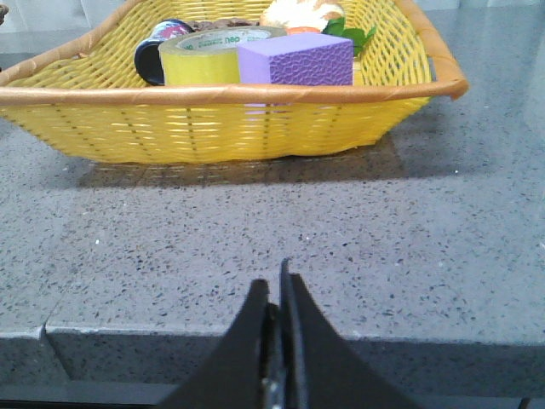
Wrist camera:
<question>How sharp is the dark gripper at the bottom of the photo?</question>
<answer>Blurry and out of focus</answer>
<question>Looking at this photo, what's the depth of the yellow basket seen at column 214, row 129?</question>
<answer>Around 26.2 centimetres</answer>
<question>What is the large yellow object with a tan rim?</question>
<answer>It is a basket holding several items.</answer>
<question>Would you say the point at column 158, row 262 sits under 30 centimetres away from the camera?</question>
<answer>Yes</answer>
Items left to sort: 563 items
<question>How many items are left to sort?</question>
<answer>There are 563 items left to sort.</answer>
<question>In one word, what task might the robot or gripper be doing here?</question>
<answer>Picking</answer>
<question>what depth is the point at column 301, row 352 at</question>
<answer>Around 7.7 centimetres</answer>
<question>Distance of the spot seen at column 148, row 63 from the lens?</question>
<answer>Around 40.5 centimetres</answer>
